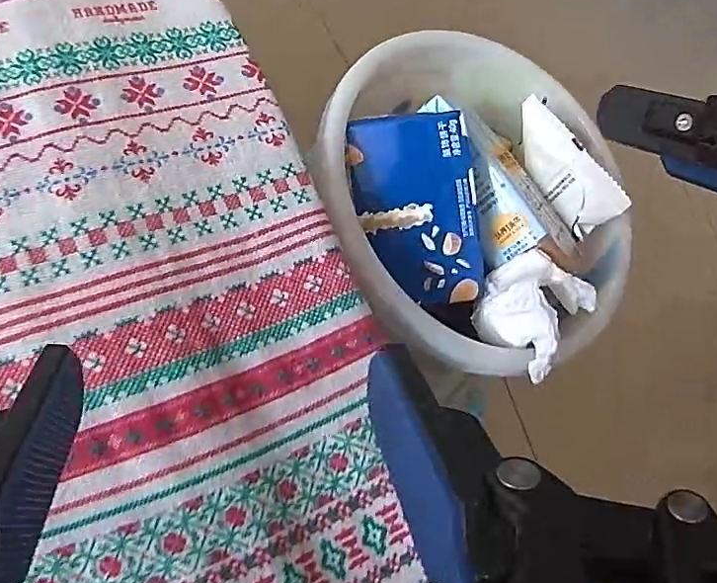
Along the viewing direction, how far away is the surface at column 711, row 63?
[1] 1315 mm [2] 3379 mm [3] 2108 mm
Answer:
[1]
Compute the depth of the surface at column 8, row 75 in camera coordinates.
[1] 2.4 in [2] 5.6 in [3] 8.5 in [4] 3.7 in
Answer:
[3]
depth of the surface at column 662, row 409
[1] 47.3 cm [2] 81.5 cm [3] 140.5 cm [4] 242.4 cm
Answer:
[2]
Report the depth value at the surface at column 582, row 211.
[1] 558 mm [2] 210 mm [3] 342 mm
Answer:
[3]
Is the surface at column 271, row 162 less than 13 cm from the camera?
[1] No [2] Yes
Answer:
[1]
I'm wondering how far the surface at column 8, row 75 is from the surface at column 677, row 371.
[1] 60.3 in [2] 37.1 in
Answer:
[2]
